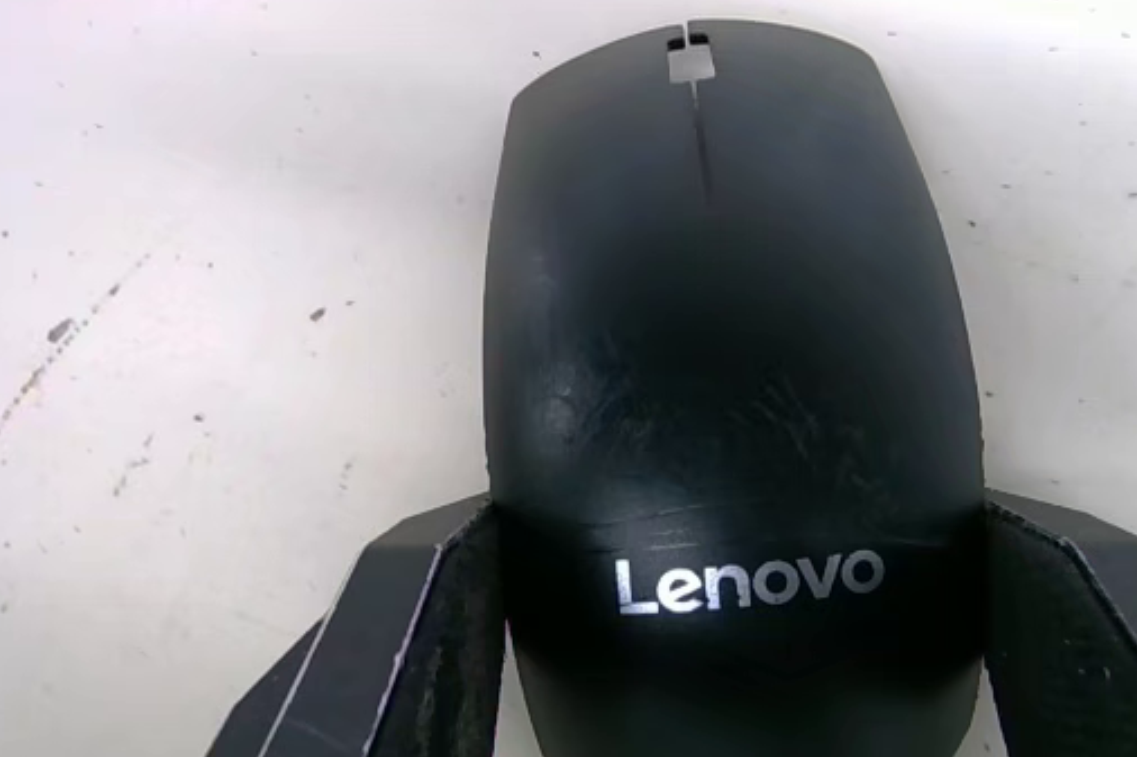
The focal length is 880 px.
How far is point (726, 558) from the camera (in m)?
0.081
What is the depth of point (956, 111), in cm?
13.6
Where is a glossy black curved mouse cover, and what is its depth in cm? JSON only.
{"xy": [733, 430], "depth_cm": 8.5}
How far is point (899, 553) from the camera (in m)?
0.083
